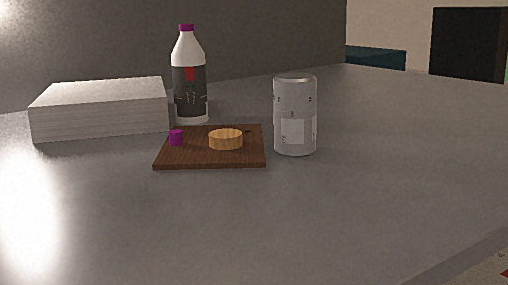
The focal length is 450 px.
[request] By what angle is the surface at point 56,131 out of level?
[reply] approx. 90°
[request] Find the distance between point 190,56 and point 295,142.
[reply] approx. 11.5 inches
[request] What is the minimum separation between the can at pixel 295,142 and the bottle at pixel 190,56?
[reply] approx. 8.3 inches
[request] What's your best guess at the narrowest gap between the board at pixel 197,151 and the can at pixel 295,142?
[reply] approx. 0.6 inches
